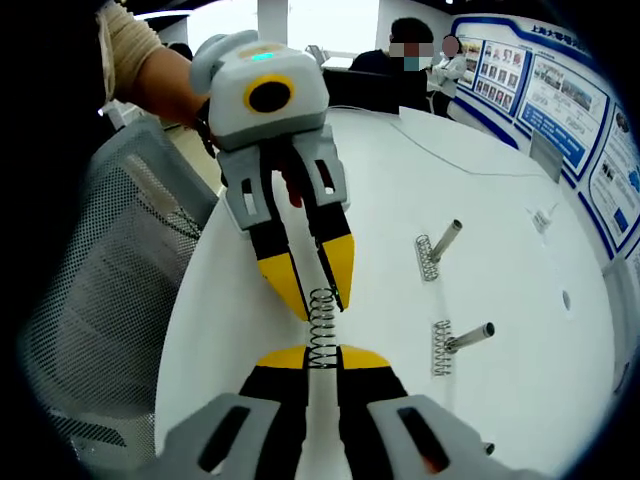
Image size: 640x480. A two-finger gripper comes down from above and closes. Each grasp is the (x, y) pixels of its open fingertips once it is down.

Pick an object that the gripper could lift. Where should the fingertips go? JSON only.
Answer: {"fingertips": [[456, 362], [475, 317]]}

